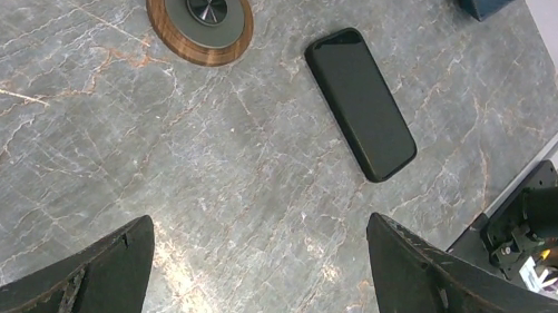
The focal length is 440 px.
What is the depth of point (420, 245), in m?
0.11
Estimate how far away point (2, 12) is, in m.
0.29
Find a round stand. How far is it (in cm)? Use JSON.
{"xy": [207, 27], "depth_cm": 35.5}
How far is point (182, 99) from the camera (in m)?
0.34
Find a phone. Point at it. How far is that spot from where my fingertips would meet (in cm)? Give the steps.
Where the fingertips would meet: pixel (259, 221), depth ≈ 14.9 cm
Phone: pixel (341, 62), depth ≈ 42.4 cm
Ahead = object depth - fingertip depth = 42.4 - 14.9 = 27.5 cm
Right of the fingertips ≈ 7.6 cm
Down from the fingertips ≈ -12.0 cm
Distance = √(ahead² + right² + down²) = √(27.5² + 7.6² + (-12.0)²) = 31.0 cm
